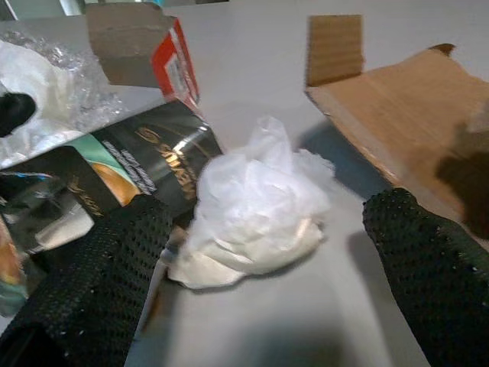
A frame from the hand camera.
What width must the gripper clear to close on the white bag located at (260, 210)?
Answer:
roughly 1.9 inches
